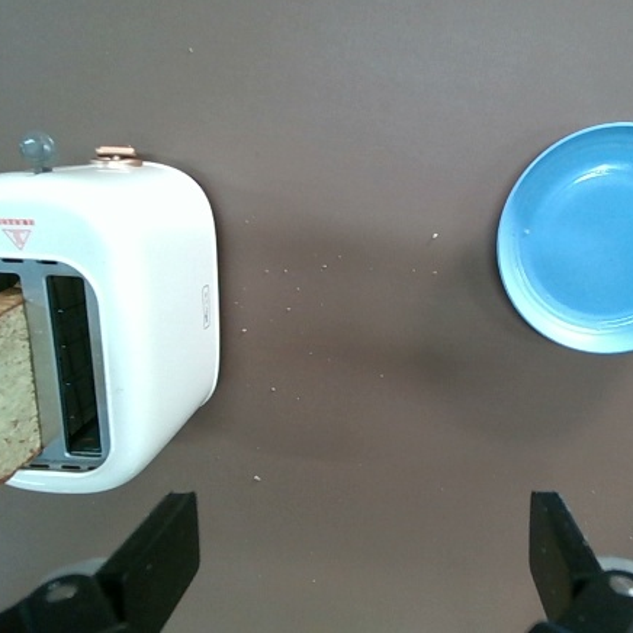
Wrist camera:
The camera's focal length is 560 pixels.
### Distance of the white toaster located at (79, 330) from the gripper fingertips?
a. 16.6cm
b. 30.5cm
b

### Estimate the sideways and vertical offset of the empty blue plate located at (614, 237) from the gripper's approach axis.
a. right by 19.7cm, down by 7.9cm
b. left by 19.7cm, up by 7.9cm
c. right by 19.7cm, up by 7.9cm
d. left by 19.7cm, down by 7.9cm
c

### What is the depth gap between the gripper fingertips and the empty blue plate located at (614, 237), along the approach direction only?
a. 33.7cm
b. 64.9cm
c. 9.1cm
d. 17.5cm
a

